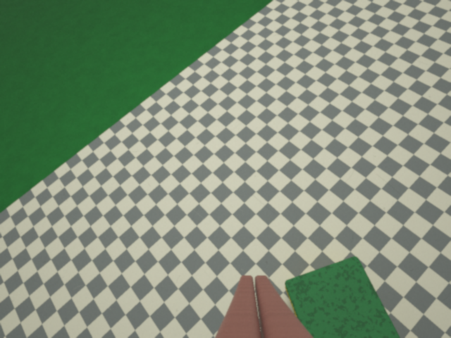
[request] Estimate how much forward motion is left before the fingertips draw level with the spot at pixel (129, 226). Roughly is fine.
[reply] That'd be 15 cm.
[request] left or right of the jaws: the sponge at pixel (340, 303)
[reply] Hmm, right.
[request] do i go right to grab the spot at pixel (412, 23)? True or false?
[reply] true
